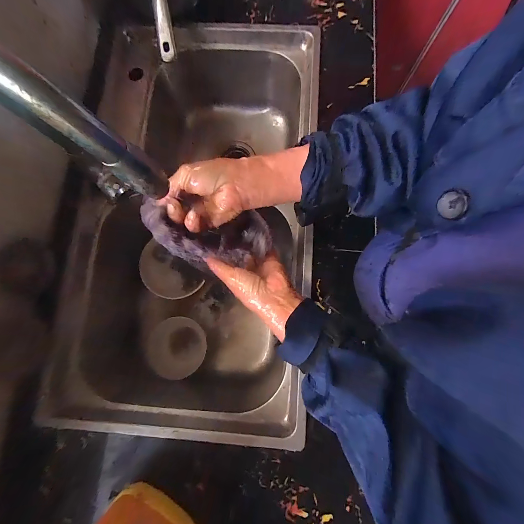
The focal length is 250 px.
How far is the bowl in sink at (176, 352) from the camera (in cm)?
54.7
